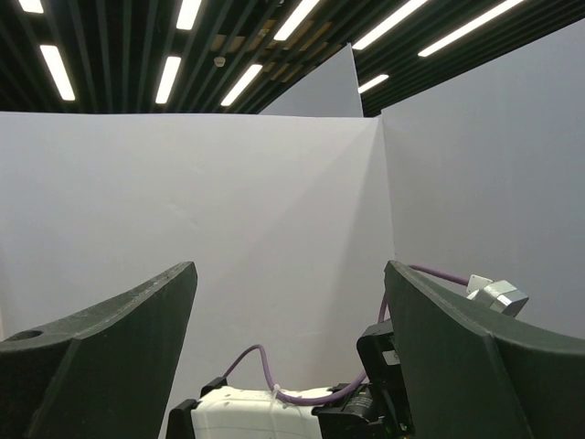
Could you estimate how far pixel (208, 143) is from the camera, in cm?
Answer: Around 93 centimeters.
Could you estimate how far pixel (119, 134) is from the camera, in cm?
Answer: Around 85 centimeters.
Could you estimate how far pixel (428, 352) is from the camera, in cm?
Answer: Around 10 centimeters.
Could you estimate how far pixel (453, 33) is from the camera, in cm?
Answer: Around 309 centimeters.
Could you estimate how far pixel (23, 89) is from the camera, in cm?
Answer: Around 316 centimeters.
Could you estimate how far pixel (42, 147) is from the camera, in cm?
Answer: Around 78 centimeters.
